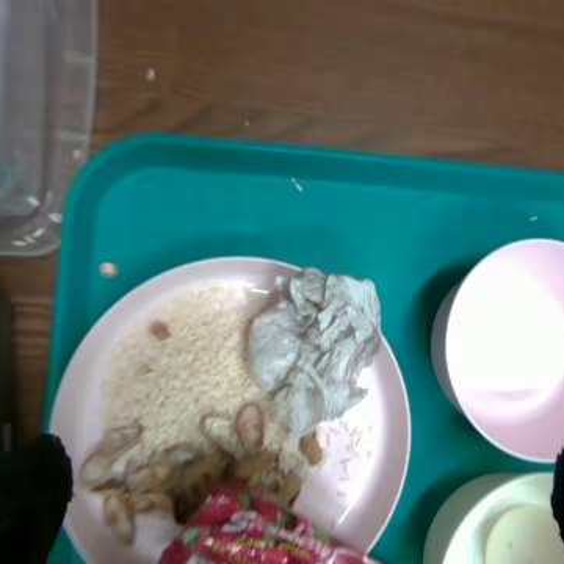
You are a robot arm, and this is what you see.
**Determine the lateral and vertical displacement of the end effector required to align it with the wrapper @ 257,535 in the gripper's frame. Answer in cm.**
left: 2.5, down: 13.7

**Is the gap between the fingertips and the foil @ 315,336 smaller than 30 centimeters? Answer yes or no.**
Yes

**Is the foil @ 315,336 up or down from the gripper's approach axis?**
down

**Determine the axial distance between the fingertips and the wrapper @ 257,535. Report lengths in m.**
0.090

